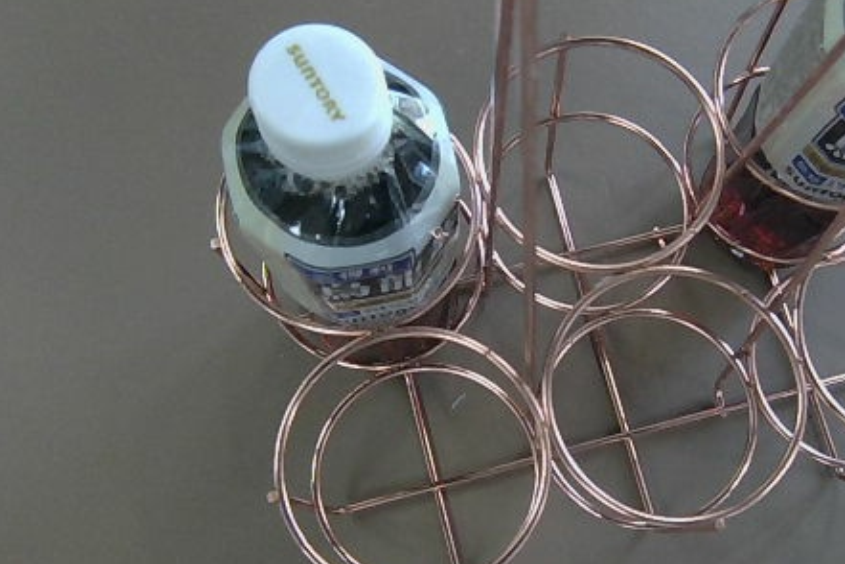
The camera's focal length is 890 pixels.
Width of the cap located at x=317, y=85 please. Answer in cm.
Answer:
2.9 centimeters
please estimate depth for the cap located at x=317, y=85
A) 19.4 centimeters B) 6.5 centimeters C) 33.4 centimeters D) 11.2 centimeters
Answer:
A
